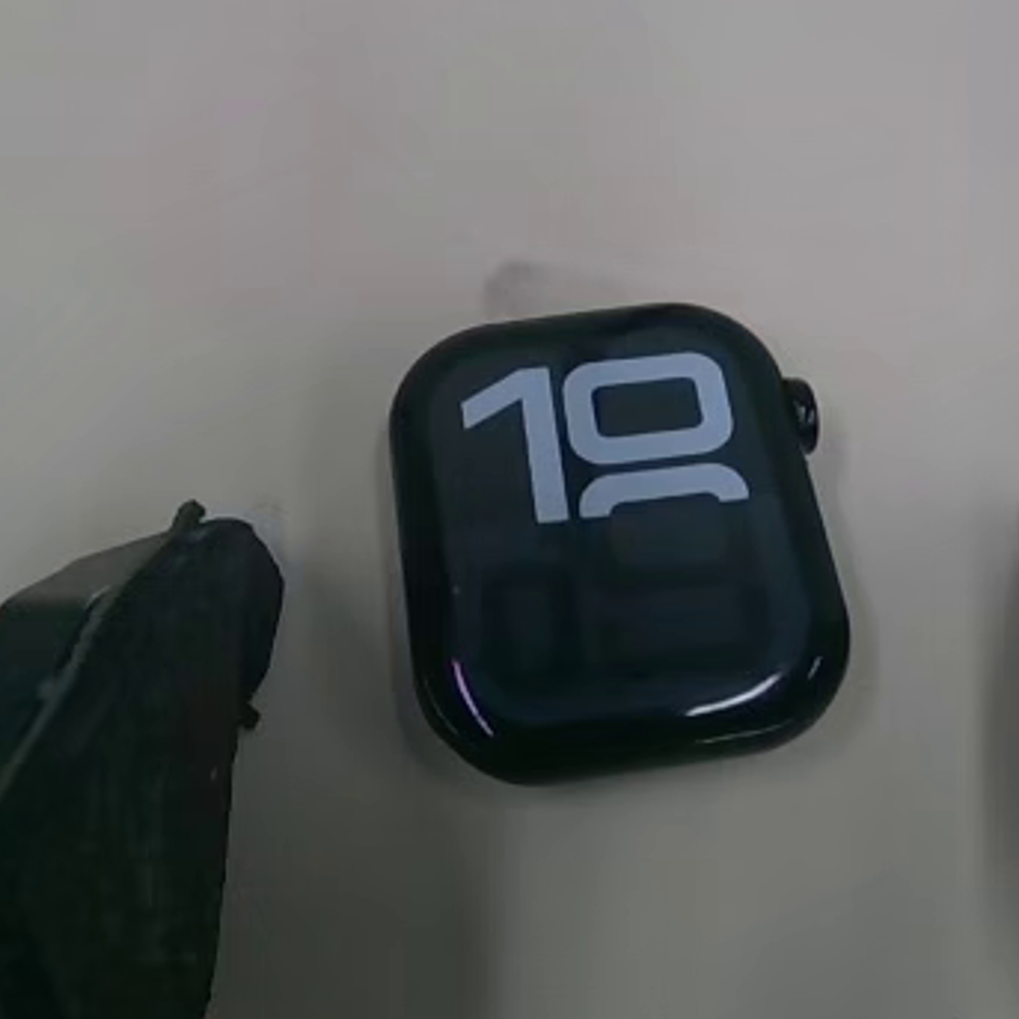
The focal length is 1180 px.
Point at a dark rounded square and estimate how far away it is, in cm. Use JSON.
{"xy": [625, 601], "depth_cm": 9.4}
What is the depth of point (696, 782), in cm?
9.5
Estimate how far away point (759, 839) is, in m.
0.092
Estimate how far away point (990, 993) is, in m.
0.087
